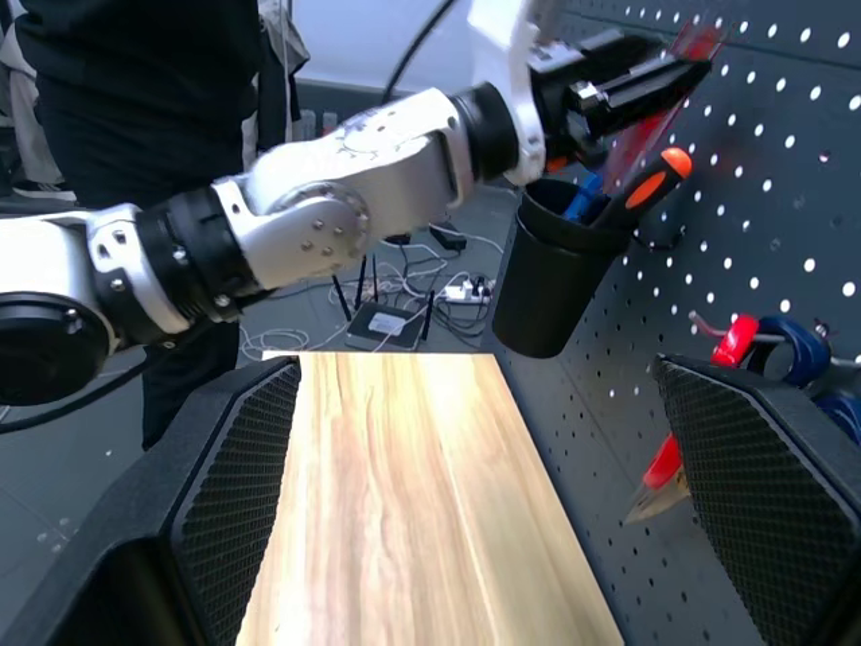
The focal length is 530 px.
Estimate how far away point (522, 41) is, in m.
0.24
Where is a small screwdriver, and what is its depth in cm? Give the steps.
Position in the image: (662, 175)
Endpoints: (631, 181), (654, 204)
Apparent size = sqrt((654 - 631)^2 + (204 - 181)^2) = 33 px
Physical size ≈ 2.0 cm
Distance from the camera = focal length * physical size / apparent size = 530 * 2.0 / 33 = 32.1 cm
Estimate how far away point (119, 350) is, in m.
0.25
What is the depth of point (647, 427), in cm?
37.6
